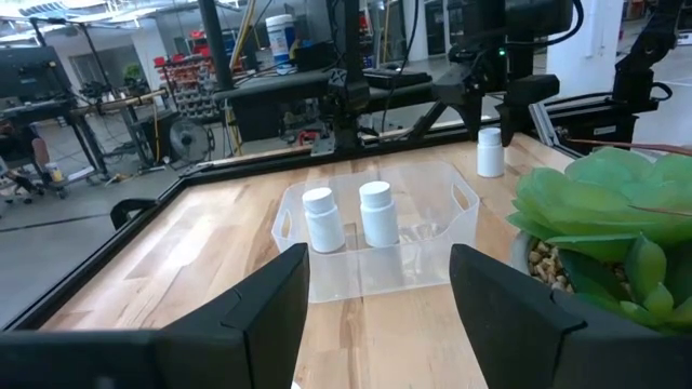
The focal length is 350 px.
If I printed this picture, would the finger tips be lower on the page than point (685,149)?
yes
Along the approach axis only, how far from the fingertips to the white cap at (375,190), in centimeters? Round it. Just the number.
29
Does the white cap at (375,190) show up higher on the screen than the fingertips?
yes
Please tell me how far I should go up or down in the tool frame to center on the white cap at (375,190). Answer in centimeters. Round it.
down by 7
